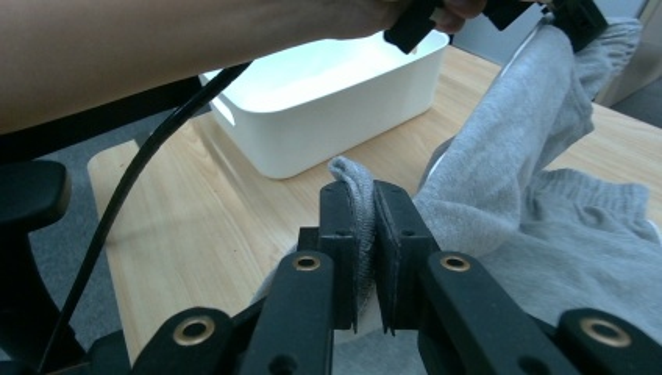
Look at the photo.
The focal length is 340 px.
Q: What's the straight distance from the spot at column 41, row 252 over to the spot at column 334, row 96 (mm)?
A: 1256
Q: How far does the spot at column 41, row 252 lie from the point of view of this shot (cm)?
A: 110.1
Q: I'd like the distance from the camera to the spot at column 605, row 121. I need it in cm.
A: 42.7
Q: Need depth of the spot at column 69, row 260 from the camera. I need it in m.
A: 1.073
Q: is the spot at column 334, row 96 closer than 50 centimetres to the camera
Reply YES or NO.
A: YES
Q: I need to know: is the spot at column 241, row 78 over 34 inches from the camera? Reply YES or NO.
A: NO
